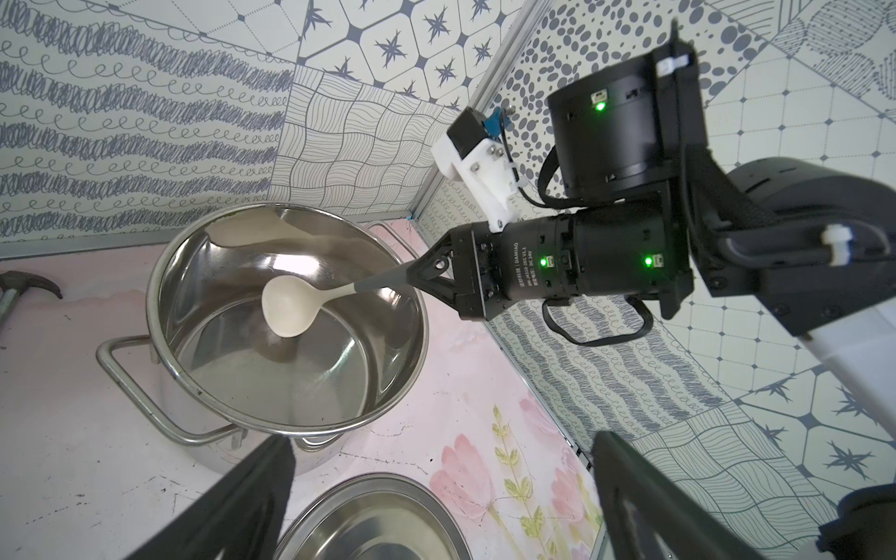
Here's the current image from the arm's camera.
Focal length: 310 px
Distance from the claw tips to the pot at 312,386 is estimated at 0.396m.
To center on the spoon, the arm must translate left.
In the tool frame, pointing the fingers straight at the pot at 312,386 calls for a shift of 0.179m to the left and 0.240m down.
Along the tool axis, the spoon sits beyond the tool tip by 0.300m.
